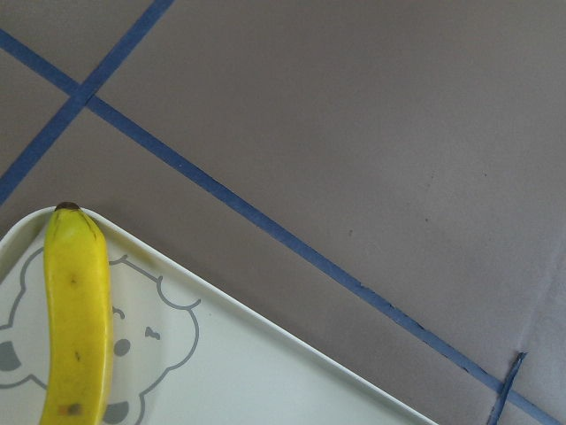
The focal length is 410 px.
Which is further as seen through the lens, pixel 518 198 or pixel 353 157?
pixel 518 198

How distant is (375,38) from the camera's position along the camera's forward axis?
1.121 ft

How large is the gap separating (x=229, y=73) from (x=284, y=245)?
13.0 cm

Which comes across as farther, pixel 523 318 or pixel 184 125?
pixel 523 318

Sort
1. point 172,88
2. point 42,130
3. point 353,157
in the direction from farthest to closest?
point 353,157 > point 172,88 > point 42,130

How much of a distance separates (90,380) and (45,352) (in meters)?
0.046

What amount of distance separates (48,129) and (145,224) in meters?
0.082

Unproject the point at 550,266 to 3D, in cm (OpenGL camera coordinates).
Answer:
(25.0, -4.8, -38.3)

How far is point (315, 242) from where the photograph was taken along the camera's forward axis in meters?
0.306

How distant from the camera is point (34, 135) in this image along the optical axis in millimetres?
250

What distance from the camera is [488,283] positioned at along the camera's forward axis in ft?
1.170

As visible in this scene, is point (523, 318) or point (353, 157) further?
point (523, 318)

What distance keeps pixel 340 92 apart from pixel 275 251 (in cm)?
13.6

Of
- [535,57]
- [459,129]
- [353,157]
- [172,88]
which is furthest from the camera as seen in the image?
[535,57]

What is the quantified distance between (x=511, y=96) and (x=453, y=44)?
0.077 meters

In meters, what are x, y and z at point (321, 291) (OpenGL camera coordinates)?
(0.028, -0.057, -0.304)

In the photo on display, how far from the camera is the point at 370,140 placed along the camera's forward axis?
1.085ft

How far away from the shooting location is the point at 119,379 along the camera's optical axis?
0.252 m

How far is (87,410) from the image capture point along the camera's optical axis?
8.38 inches

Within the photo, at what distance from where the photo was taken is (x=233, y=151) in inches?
11.48

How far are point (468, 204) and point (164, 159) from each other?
255 millimetres

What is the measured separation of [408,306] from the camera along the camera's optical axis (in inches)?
12.87

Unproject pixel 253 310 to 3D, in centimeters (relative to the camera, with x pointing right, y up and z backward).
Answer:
(-2.1, -6.6, -28.3)
